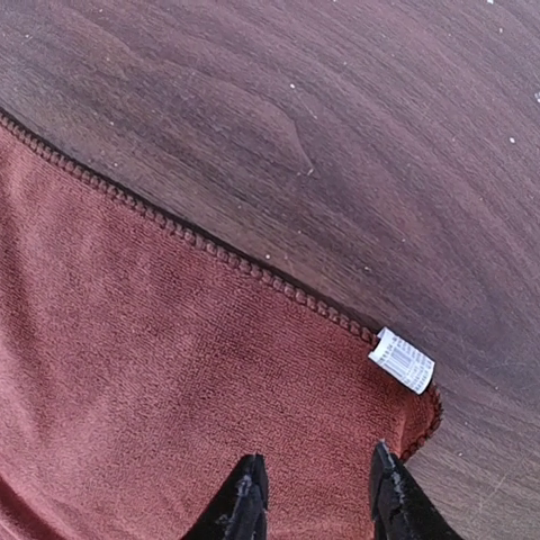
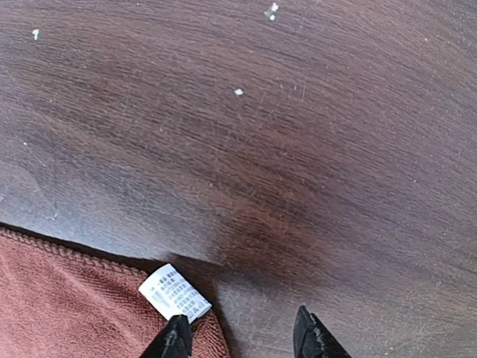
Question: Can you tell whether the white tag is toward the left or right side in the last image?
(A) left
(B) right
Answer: (A)

